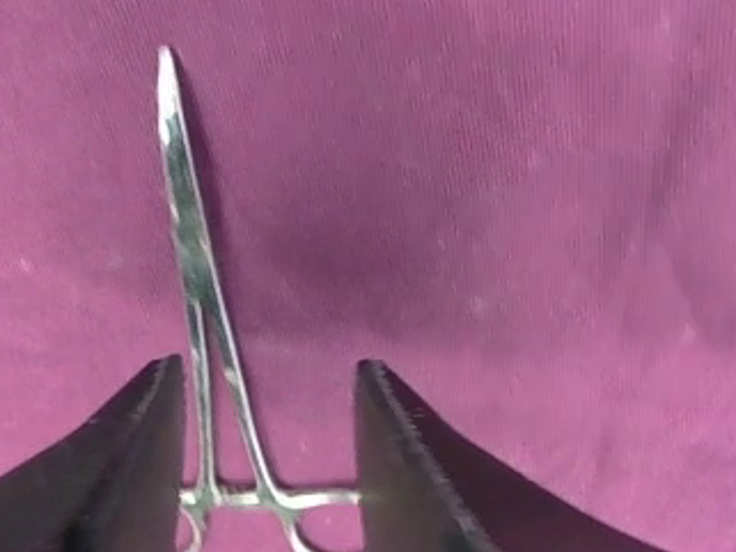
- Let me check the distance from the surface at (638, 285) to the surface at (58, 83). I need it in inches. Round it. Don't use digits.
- Four inches.
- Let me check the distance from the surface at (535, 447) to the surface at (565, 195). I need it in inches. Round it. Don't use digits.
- Two inches.
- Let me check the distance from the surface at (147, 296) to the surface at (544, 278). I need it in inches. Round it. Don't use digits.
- Three inches.
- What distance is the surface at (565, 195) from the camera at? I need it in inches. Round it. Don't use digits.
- Six inches.
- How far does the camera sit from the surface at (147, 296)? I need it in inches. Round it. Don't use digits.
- Six inches.
